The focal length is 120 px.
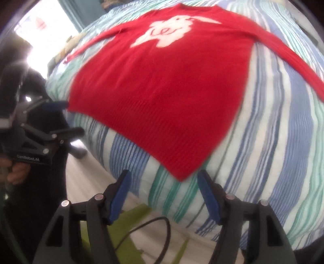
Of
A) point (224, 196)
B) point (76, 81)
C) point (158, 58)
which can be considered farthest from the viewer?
point (76, 81)

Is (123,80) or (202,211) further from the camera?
(123,80)

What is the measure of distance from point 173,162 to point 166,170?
1.2cm

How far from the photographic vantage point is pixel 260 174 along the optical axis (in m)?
0.093

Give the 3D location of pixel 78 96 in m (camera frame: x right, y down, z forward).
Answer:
(-0.171, -0.084, 0.196)

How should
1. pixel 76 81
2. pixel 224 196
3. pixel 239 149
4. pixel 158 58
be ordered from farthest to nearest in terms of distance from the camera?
1. pixel 76 81
2. pixel 158 58
3. pixel 239 149
4. pixel 224 196

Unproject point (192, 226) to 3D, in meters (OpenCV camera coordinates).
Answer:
(0.035, 0.106, 0.122)

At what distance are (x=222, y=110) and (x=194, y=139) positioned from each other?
4.4 centimetres

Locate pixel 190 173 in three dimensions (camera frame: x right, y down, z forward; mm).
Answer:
(25, 33, 117)

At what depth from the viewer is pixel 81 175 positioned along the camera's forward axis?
728 millimetres

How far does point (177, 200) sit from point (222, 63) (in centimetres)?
17.8

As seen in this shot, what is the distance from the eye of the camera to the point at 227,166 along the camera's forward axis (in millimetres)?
108

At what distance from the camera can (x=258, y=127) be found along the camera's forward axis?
10.4 cm

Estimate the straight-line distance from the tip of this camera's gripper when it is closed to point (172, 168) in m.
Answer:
0.012

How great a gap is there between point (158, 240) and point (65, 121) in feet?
2.258

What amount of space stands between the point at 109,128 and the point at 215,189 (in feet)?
0.460

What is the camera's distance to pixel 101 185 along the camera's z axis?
671mm

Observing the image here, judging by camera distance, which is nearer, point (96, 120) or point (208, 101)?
point (208, 101)

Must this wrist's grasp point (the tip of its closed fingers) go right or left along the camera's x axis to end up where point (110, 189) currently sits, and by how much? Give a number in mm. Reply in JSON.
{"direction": "left", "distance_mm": 41}

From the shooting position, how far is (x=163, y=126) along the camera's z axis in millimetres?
130

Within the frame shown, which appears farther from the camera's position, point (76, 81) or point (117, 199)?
point (76, 81)

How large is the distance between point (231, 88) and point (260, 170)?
0.312ft

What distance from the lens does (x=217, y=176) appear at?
0.358ft

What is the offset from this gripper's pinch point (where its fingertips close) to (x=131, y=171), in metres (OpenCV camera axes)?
(-0.039, 0.002, 0.010)

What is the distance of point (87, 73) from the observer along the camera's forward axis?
0.210 m

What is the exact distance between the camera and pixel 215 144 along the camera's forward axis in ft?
0.375

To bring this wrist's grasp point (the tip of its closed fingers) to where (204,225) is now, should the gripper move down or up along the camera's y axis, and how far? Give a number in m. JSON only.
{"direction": "down", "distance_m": 0.064}
